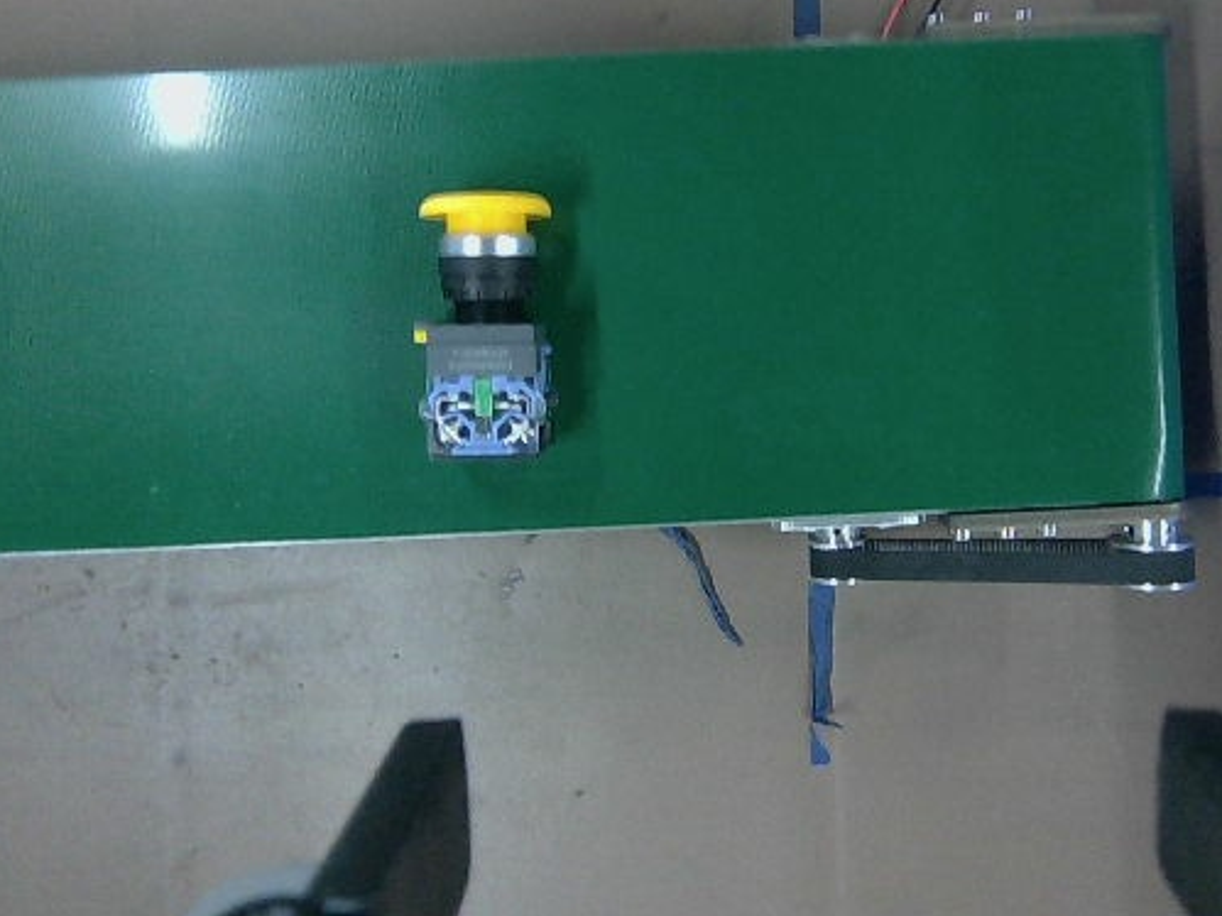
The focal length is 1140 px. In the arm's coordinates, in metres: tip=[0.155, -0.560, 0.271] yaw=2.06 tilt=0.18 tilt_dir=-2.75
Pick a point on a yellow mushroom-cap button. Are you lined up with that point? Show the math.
Yellow mushroom-cap button: pixel (486, 214)
Spot straight below the gripper: (746, 529)
Gap right in the image ≈ -0.080 m
Gap up in the image ≈ 0.107 m
Image right, in the arm's axes = (cos(yaw), sin(yaw)) = (cos(2.06), sin(2.06)) = (-0.470, 0.883)
Image up, in the arm's axes = (-sin(yaw), cos(yaw)) = (-0.883, -0.470)
Move = gap right × image right + gap up × image up = -0.080 × (-0.470, 0.883) + 0.107 × (-0.883, -0.470) = (-0.057, -0.121) m
Target = tip + move = (0.155, -0.560) + (-0.057, -0.121) = (0.098, -0.681) m
Length of the move = √((-0.057)² + (-0.121)²) = 0.134 m
Lined up (within 0.02 m)? 0.134 ≥ 0.02, so no
